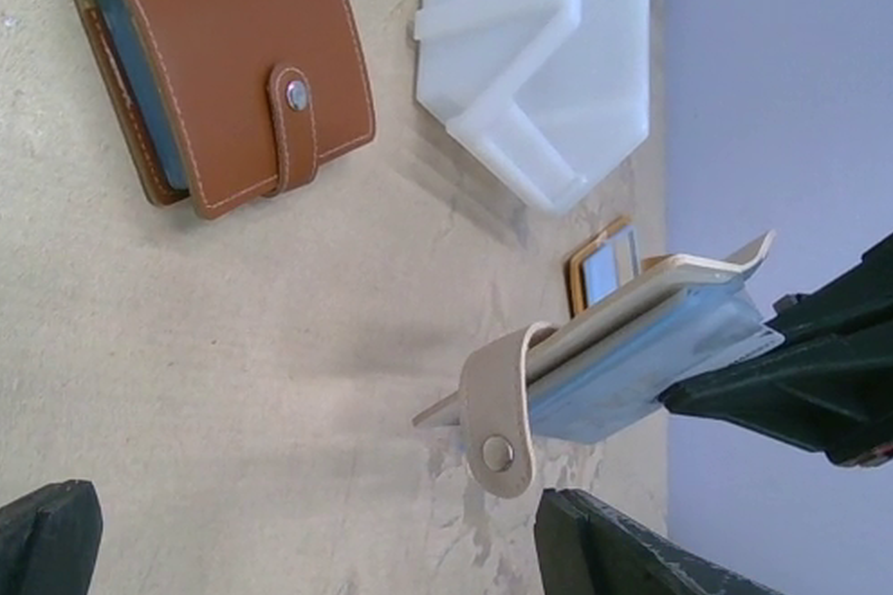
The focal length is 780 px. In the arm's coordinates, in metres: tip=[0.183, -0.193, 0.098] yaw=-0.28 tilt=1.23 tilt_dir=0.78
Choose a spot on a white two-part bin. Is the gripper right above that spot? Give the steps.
White two-part bin: at (533, 17)
Where the gripper would land: (38, 492)
Error right in the image ≈ 0.169 m
Error up in the image ≈ 0.194 m
Image right, in the arm's axes = (cos(yaw), sin(yaw)) = (cos(-0.28), sin(-0.28)) = (0.961, -0.276)
Image up, in the arm's axes = (-sin(yaw), cos(yaw)) = (0.276, 0.961)
Move = error right * image right + error up * image up = 0.169 * (0.961, -0.276) + 0.194 * (0.276, 0.961) = (0.216, 0.140) m
Goal = tip + move = (0.183, -0.193) + (0.216, 0.140) = (0.399, -0.053) m
Distance to move = sqrt(0.216^2 + 0.140^2) = 0.257 m
Lined up (within 0.02 m)? 0.257 >= 0.02, so no
